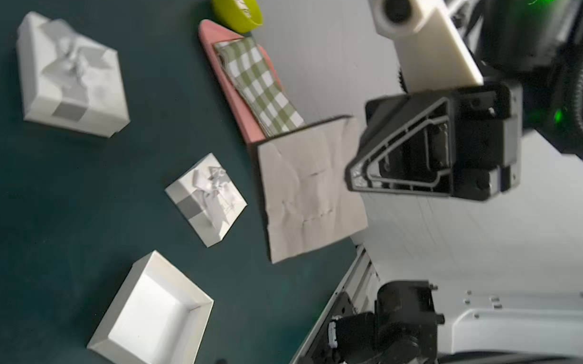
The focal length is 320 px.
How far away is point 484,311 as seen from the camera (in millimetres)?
388

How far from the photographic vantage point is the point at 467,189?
220 mm

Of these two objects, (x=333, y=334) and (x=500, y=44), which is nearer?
(x=500, y=44)

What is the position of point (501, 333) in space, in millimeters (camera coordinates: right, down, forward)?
(238, 164, 380)

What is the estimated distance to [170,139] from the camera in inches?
14.23

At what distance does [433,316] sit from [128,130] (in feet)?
1.303

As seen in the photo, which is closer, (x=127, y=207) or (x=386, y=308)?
(x=127, y=207)

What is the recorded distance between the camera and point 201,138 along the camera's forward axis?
410mm

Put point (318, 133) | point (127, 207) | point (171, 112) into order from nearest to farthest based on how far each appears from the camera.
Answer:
1. point (318, 133)
2. point (127, 207)
3. point (171, 112)

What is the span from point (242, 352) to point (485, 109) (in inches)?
11.46

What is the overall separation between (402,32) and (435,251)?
1.932 feet

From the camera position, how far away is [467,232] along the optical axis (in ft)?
2.216

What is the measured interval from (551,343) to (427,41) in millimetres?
355

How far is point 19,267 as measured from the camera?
190 mm

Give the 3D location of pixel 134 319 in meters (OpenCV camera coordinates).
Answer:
(-0.122, 0.099, 0.230)

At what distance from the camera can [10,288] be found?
181 millimetres

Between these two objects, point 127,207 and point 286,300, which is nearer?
point 127,207

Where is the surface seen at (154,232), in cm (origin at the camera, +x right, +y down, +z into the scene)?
(-13.2, 4.5, 29.1)

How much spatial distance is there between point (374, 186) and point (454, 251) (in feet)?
1.895

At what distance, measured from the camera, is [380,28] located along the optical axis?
0.220 meters

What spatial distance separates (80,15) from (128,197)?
193 mm

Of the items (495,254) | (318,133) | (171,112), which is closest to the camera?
(318,133)

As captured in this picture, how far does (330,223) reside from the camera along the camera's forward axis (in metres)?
0.191
